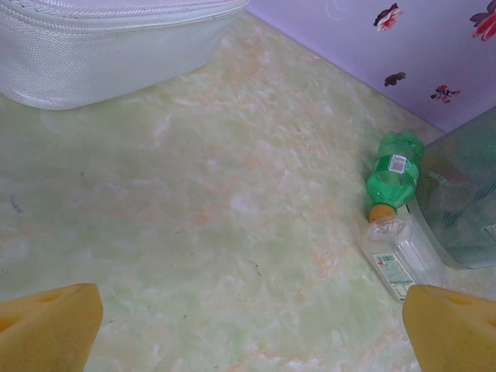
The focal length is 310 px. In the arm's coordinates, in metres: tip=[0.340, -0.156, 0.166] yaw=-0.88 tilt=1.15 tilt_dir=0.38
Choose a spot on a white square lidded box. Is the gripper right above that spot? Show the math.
White square lidded box: pixel (108, 46)
Spot straight below the gripper: (126, 323)
Gap right in the image ≈ -0.065 m
Gap up in the image ≈ 0.156 m
Image right, in the arm's axes = (cos(yaw), sin(yaw)) = (cos(-0.88), sin(-0.88)) = (0.637, -0.771)
Image up, in the arm's axes = (-sin(yaw), cos(yaw)) = (0.771, 0.637)
Move = gap right * image right + gap up * image up = -0.065 * (0.637, -0.771) + 0.156 * (0.771, 0.637) = (0.079, 0.149) m
Target = tip + move = (0.340, -0.156) + (0.079, 0.149) = (0.419, -0.007) m
Length of the move = sqrt(0.079^2 + 0.149^2) = 0.169 m
Lined up (within 0.02 m)? 0.169 >= 0.02, so no
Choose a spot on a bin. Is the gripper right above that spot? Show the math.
Bin: pixel (465, 194)
Spot straight below the gripper: (126, 323)
Gap right in the image ≈ 0.387 m
Gap up in the image ≈ 0.181 m
Image right, in the arm's axes = (cos(yaw), sin(yaw)) = (cos(-0.88), sin(-0.88)) = (0.637, -0.771)
Image up, in the arm's axes = (-sin(yaw), cos(yaw)) = (0.771, 0.637)
Move = gap right * image right + gap up * image up = 0.387 * (0.637, -0.771) + 0.181 * (0.771, 0.637) = (0.386, -0.183) m
Target = tip + move = (0.340, -0.156) + (0.386, -0.183) = (0.726, -0.339) m
Length of the move = sqrt(0.386^2 + (-0.183)^2) = 0.427 m
Lined up (within 0.02 m)? 0.427 >= 0.02, so no
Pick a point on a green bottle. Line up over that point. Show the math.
Green bottle: pixel (394, 174)
Spot straight below the gripper: (126, 323)
Gap right in the image ≈ 0.286 m
Gap up in the image ≈ 0.194 m
Image right, in the arm's axes = (cos(yaw), sin(yaw)) = (cos(-0.88), sin(-0.88)) = (0.637, -0.771)
Image up, in the arm's axes = (-sin(yaw), cos(yaw)) = (0.771, 0.637)
Move = gap right * image right + gap up * image up = 0.286 * (0.637, -0.771) + 0.194 * (0.771, 0.637) = (0.332, -0.097) m
Target = tip + move = (0.340, -0.156) + (0.332, -0.097) = (0.672, -0.253) m
Length of the move = sqrt(0.332^2 + (-0.097)^2) = 0.346 m
Lined up before moving (within 0.02 m)? 0.346 >= 0.02, so no
